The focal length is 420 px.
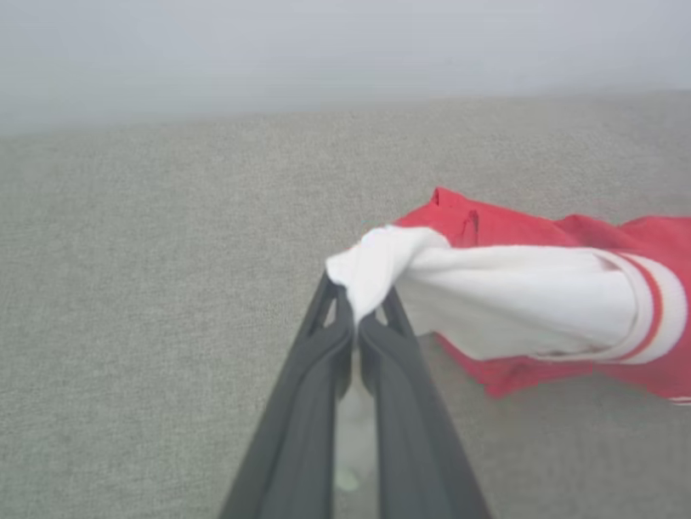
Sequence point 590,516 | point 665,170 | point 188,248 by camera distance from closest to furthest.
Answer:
point 590,516, point 188,248, point 665,170

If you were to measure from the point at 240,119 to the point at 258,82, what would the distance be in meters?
0.190

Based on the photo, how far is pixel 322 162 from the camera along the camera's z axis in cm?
35.0

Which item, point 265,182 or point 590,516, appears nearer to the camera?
point 590,516

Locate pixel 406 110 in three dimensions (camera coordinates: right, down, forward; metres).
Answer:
(0.059, -0.147, 0.400)

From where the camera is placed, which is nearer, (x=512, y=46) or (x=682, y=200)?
(x=682, y=200)

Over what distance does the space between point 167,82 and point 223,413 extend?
460mm

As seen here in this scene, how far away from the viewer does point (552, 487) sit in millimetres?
214

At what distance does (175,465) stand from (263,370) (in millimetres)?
63

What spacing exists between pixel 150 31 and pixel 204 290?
37.5cm

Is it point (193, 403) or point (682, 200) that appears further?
point (682, 200)

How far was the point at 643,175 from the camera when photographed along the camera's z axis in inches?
13.48

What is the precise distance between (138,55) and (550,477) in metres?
0.581

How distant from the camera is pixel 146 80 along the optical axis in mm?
528

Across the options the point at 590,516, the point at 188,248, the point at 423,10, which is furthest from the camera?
the point at 423,10

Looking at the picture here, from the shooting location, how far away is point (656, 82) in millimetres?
650

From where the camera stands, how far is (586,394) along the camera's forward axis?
238 mm

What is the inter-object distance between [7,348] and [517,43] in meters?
0.646

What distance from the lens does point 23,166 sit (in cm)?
35.7

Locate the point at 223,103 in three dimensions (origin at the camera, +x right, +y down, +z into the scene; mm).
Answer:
(-167, -214, 569)

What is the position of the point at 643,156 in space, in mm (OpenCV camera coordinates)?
(275, -95, 361)

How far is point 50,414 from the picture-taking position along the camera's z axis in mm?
234

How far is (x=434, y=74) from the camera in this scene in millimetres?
581
